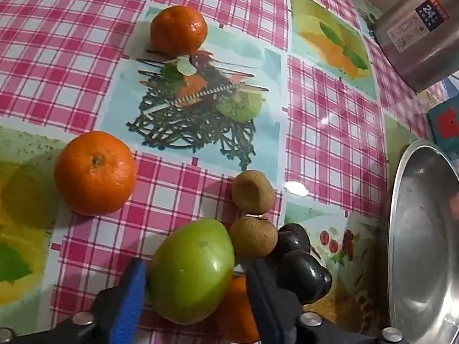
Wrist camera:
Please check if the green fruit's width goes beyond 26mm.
yep
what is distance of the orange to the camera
124mm
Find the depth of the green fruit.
115mm
